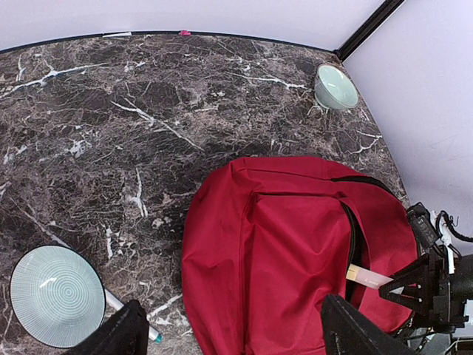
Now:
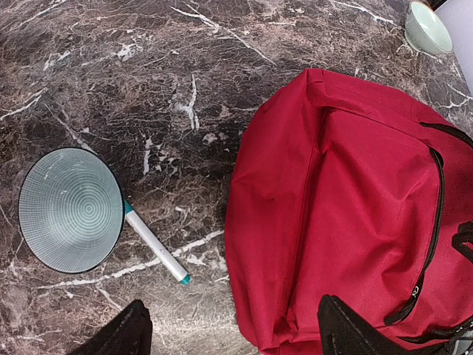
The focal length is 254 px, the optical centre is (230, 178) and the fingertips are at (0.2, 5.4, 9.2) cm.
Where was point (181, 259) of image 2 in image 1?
[151, 322]
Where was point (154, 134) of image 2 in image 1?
[112, 224]
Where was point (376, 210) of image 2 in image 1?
[302, 260]
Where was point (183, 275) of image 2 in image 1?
[156, 335]
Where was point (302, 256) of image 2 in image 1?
[248, 305]
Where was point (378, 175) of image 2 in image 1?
[298, 235]
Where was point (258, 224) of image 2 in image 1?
[208, 287]
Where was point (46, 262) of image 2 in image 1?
[42, 341]
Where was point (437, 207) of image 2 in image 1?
[352, 247]
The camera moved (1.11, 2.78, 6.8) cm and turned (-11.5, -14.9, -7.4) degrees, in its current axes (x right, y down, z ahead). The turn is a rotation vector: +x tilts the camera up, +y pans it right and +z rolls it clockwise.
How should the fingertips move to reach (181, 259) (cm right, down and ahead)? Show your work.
Same point in image 1: (151, 322)
Lens distortion: too large to triangulate
Depth by eye ≈ 25.1 cm
Right of the camera ≈ -5.1 cm
Down from the camera ≈ 8.4 cm
From the fingertips = (right, down, depth) − fingertips = (-5.1, 8.4, 25.1) − (0.2, 5.4, 9.2) = (-5.3, 3.0, 15.9) cm
Between the fingers? no
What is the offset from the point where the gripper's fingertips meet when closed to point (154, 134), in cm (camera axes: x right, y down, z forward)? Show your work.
Same point in image 1: (112, 224)
Lens distortion: too large to triangulate
Depth by eye ≈ 26.6 cm
Right of the camera ≈ -8.2 cm
Down from the camera ≈ -4.7 cm
From the fingertips = (right, down, depth) − fingertips = (-8.2, -4.7, 26.6) − (0.2, 5.4, 9.2) = (-8.4, -10.1, 17.4) cm
Between the fingers? no
